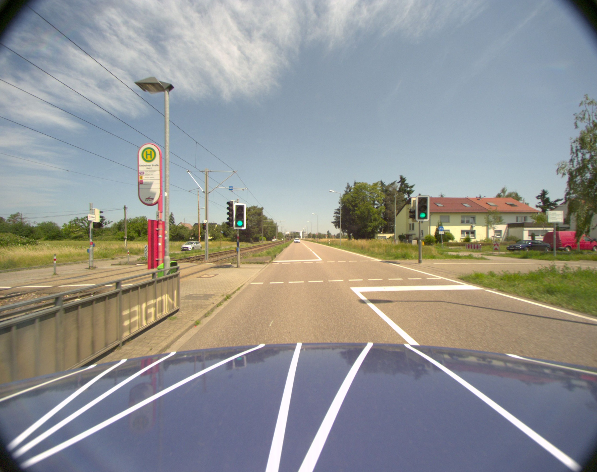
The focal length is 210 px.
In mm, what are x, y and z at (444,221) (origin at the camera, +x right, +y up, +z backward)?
(27764, 3152, -40122)

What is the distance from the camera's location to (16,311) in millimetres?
5513

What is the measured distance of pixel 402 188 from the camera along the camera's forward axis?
67.7m

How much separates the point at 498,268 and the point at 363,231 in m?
45.7

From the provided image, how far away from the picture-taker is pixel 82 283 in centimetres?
846

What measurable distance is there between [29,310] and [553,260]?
24526mm

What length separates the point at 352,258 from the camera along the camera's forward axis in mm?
16283

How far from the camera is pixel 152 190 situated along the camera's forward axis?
460 centimetres

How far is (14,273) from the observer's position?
12717mm

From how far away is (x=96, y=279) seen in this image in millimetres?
9435

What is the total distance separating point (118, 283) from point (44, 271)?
10078 millimetres

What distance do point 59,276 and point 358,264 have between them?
614 inches

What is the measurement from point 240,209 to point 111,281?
6206mm

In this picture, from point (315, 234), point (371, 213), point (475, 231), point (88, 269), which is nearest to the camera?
point (88, 269)

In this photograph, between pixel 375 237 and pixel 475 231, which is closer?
pixel 475 231

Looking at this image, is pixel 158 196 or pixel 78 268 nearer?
pixel 158 196

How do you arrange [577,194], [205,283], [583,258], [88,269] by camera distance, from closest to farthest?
[205,283], [88,269], [583,258], [577,194]

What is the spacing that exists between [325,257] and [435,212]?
3215cm

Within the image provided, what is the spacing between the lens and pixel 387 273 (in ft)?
30.9

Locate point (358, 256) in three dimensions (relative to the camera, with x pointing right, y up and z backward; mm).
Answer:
(5096, -1547, -18117)

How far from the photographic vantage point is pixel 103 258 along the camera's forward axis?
19.5m

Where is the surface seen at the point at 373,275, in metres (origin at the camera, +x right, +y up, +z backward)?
(3.12, -1.60, -8.92)
